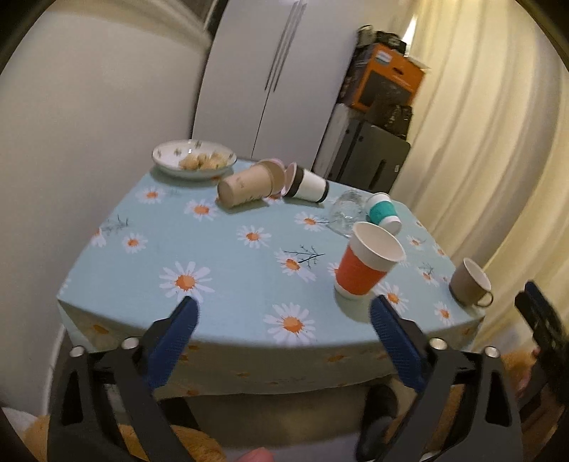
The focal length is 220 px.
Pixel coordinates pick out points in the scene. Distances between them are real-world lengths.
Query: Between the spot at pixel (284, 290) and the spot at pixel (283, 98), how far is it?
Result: 157.2 centimetres
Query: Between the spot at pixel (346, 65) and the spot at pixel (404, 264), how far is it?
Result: 161.3 centimetres
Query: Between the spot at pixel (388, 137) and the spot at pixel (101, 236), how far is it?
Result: 141.9 centimetres
